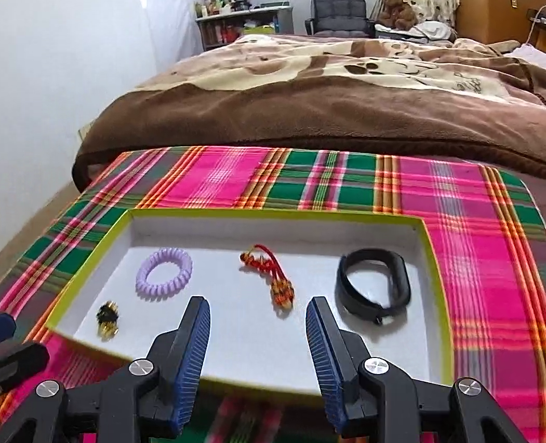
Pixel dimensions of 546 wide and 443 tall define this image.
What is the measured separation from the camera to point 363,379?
0.246ft

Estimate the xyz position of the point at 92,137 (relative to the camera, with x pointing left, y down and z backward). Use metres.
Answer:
(0.528, -0.251, -0.814)

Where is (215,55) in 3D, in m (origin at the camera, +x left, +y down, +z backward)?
(0.219, -0.663, -1.134)

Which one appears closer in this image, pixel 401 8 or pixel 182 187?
pixel 182 187

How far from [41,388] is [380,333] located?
201 mm

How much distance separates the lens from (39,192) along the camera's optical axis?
1235 mm

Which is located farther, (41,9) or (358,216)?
(41,9)

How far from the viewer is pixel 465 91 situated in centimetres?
79.3

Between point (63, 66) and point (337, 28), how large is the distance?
1999 mm

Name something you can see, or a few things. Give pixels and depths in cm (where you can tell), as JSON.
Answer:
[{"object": "black wristband", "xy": [372, 286], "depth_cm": 23.6}, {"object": "brown blanket", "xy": [362, 107], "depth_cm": 69.4}, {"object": "plaid cloth", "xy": [507, 241], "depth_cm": 25.2}, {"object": "lilac coil hair tie", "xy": [164, 273]}]

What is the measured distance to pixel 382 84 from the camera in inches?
32.14

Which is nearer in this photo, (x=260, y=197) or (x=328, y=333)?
(x=328, y=333)

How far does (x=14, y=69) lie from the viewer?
955 mm

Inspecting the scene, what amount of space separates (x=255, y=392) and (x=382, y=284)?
13.0cm

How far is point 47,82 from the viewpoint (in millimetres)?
1160

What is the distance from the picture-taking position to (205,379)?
0.524 ft

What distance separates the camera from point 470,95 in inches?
29.86

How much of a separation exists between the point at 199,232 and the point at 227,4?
2.766 m
